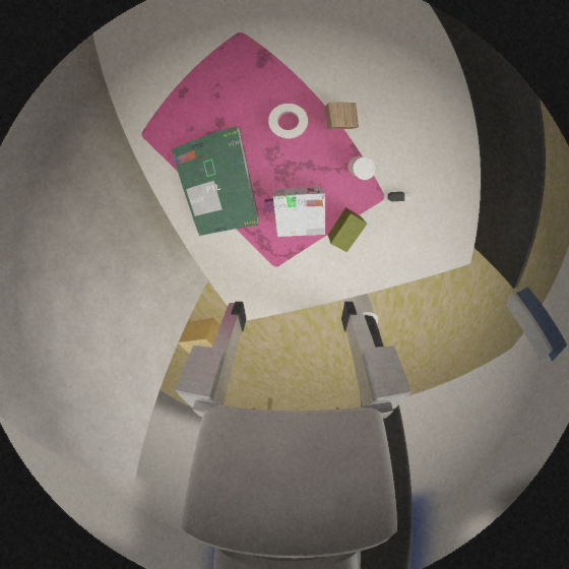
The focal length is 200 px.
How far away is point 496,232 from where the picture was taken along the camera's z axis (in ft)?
0.940

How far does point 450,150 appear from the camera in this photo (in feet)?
0.704

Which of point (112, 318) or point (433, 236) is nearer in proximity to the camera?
point (433, 236)

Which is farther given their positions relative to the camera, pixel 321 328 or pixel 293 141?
pixel 321 328

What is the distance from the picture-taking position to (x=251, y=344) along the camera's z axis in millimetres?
1886

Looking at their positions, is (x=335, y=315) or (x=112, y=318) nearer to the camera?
(x=112, y=318)

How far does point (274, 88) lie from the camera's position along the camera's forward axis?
0.641ft

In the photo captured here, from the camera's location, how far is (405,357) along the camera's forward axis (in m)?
2.024

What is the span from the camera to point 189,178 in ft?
0.907

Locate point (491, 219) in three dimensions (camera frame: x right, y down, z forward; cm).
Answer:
(55.3, -17.3, 29.4)

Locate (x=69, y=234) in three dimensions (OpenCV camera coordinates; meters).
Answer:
(-0.532, -0.124, 0.263)

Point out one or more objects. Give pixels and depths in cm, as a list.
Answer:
- box (300, 211): 28.2 cm
- plug (398, 196): 28.5 cm
- cylinder (362, 168): 24.8 cm
- book (216, 182): 28.3 cm
- cube (269, 205): 31.1 cm
- block (346, 230): 31.3 cm

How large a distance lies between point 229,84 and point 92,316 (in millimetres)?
561

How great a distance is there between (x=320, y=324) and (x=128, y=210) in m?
1.534

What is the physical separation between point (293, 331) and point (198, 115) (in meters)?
1.660

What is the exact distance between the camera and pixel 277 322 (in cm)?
163.5

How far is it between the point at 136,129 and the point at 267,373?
2.529 m

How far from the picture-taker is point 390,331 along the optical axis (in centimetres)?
168.2
